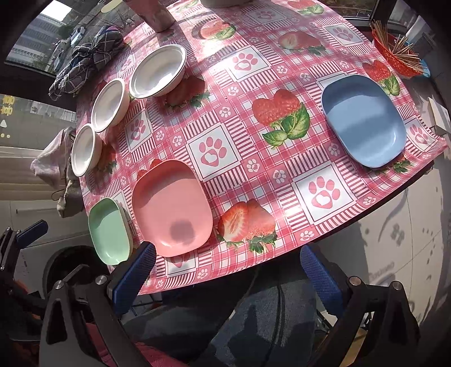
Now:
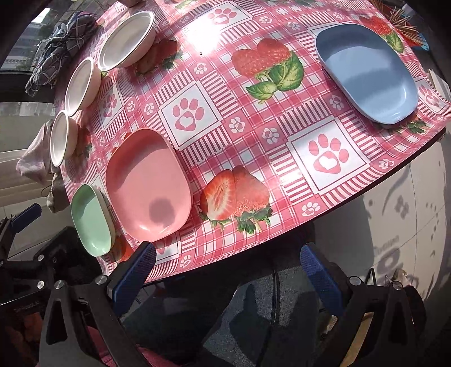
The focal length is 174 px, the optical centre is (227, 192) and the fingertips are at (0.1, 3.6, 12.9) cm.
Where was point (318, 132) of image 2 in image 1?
[317, 174]
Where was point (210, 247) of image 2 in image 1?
[225, 263]
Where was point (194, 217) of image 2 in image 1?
[211, 238]
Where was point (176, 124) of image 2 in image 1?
[202, 159]
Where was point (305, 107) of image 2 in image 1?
[308, 153]
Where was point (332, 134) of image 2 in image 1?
[328, 176]
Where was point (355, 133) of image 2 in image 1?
[347, 175]
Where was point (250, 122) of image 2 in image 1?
[263, 164]
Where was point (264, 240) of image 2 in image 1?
[270, 258]
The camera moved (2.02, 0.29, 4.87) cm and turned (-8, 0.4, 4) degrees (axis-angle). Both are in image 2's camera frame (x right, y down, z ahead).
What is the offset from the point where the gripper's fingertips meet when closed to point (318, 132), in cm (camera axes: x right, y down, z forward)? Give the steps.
Same point in image 1: (317, 174)
Lens distortion: too large to triangulate
Depth ≈ 16.5 cm
Right of the camera ≈ 10.1 cm
Down from the camera ≈ -6.7 cm
From the fingertips = (right, down, depth) − fingertips = (10.1, -6.7, 16.5) − (0.1, 3.6, 12.9) = (10.0, -10.3, 3.6) cm
Between the fingers? no
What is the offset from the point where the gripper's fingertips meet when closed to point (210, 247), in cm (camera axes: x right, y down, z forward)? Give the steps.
Same point in image 1: (225, 263)
Lens distortion: small
With the camera's turn undone = (225, 263) rotated by (8, -0.4, -4) degrees = (228, 236)
Shift in x = 228 − 210 = 18 px
Pixels from centre = 228 − 227 = 1 px
Depth = (focal length × move right − pixels from centre × move ahead) / shift = (174 × 2.02 − 1 × 4.87) / 18 = (351.48 − 4.87) / 18 = 346.61 / 18 = 19.3 cm
Right of the camera ≈ -2.0 cm
Down from the camera ≈ 6.3 cm
From the fingertips = (right, down, depth) − fingertips = (-2.0, 6.3, 19.3) − (0.1, 3.6, 12.9) = (-2.1, 2.7, 6.4) cm
Between the fingers? no
